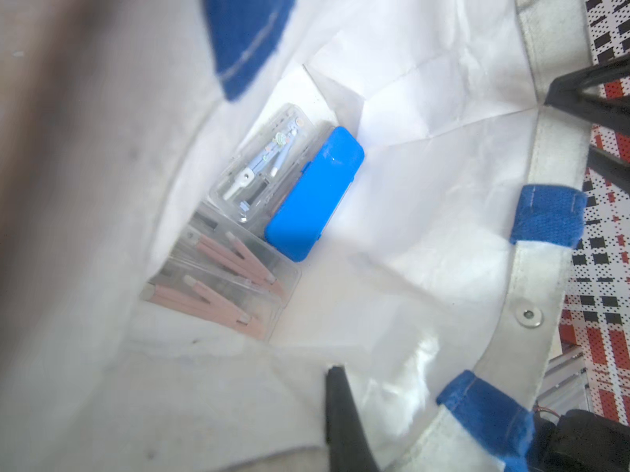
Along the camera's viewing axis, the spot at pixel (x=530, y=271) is 15.4 centimeters out.
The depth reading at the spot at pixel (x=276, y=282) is 28.3 centimeters.
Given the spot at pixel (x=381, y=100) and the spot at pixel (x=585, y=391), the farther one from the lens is the spot at pixel (x=585, y=391).
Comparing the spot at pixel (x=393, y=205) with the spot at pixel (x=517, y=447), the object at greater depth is the spot at pixel (x=393, y=205).
